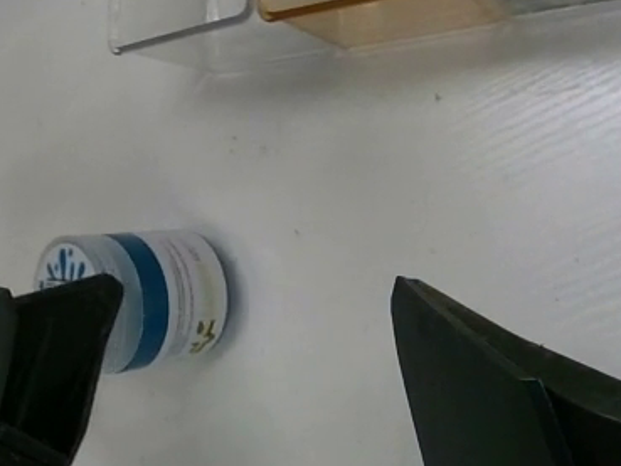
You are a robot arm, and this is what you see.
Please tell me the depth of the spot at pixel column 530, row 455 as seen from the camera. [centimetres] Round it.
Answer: It's about 9 centimetres away.
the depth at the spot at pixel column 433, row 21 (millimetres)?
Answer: Depth: 266 millimetres.
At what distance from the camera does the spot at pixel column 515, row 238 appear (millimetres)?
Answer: About 273 millimetres from the camera.
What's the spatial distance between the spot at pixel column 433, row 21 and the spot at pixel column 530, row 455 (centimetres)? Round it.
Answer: Straight line: 21 centimetres.
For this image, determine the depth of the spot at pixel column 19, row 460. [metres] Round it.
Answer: About 0.20 metres.
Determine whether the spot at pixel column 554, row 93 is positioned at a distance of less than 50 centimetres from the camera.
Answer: Yes.
